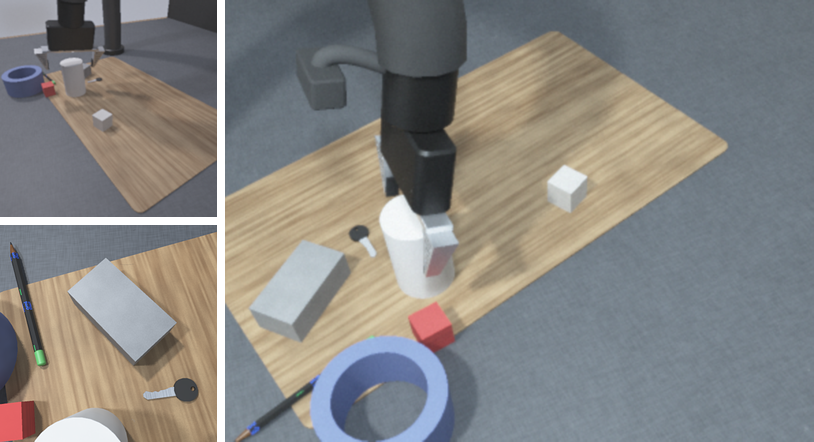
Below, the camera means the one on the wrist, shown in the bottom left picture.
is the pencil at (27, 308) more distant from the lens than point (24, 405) yep
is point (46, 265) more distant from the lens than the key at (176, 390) yep
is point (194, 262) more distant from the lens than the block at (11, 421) yep
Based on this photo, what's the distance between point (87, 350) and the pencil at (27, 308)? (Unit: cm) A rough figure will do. approx. 7 centimeters
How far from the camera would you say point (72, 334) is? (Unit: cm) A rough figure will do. approx. 23 centimeters
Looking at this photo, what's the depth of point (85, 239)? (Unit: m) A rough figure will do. approx. 0.25 meters
